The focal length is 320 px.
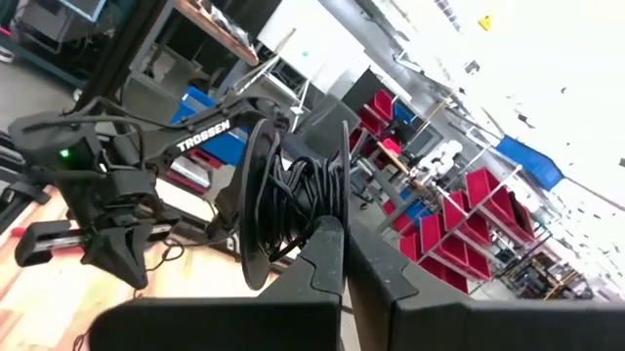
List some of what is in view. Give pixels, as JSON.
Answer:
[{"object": "cable spool", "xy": [288, 210]}]

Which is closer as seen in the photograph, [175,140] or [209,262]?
[175,140]

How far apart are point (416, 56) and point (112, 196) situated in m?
5.57

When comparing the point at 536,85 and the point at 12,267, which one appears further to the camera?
the point at 536,85

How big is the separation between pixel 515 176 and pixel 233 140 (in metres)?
2.61

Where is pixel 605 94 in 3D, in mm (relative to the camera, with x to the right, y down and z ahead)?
(3352, -955, 3601)

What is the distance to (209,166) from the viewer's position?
7.433 ft

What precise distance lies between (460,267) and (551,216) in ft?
7.69

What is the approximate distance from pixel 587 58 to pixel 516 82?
1.12 metres

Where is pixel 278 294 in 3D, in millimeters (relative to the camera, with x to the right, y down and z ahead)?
(-6, 21, 57)

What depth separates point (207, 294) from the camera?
0.67 meters

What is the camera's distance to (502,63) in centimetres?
452.9

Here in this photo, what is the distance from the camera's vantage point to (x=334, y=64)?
4929 millimetres

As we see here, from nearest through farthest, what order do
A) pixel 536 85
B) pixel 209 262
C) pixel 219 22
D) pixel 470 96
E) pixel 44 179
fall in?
pixel 44 179 < pixel 209 262 < pixel 219 22 < pixel 536 85 < pixel 470 96

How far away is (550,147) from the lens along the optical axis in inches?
189.22

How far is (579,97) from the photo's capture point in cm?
391.9

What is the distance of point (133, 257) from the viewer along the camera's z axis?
1.296 ft

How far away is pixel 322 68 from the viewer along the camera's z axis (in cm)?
492.5
